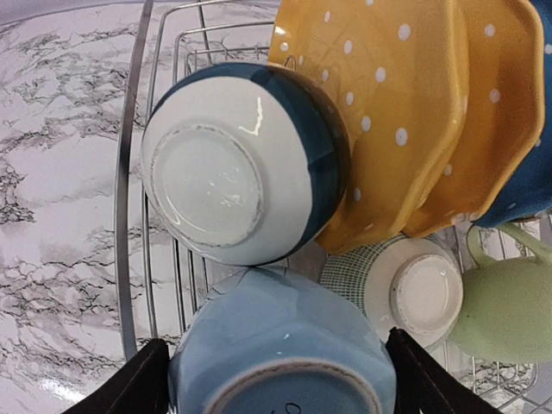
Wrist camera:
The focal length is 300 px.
Prompt: For this image, is the camera closer to the surface at <514, 159> or not, when compared with the surface at <358, 392>? (Y/N)
Response: N

Prompt: Estimate the depth separation of the surface at <289, 36> relative to the surface at <423, 185>. Use cm. Roughly is fine. Spell it out.
Response: Eleven centimetres

Prompt: Now determine: the surface at <281, 337> or the surface at <146, 98>, which is farther from the camera?
Response: The surface at <146, 98>

Prompt: What's the depth to the surface at <440, 72>? Use cm. Roughly is fine. Spell it out.
Response: Eight centimetres

Prompt: I'm wondering how far the surface at <514, 159> is from the surface at <440, 72>. Use cm. Roughly is fine. Spell it out.
Response: Six centimetres

Prompt: Any idea how far the surface at <423, 185> is from the surface at <289, 36>? Use cm. Roughly is fine. Spell it out.
Response: Eighteen centimetres

